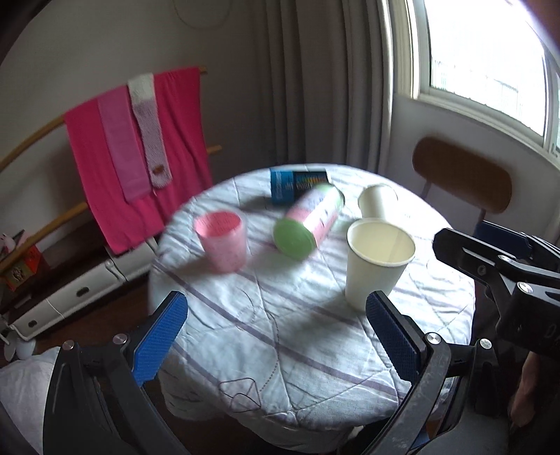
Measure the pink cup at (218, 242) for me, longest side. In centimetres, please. ~8.7 centimetres.
